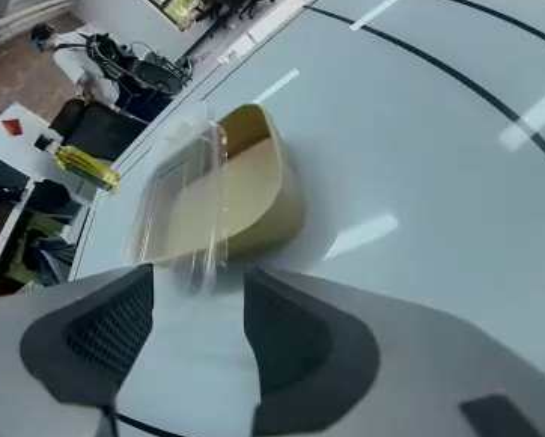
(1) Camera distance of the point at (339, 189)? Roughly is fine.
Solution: About 17 centimetres from the camera.
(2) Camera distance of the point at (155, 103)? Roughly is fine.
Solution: About 148 centimetres from the camera.
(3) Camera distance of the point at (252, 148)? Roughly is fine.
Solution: About 21 centimetres from the camera.
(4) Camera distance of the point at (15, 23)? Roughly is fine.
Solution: About 93 centimetres from the camera.
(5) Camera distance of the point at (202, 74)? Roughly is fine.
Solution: About 39 centimetres from the camera.
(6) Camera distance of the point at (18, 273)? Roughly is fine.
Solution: About 98 centimetres from the camera.
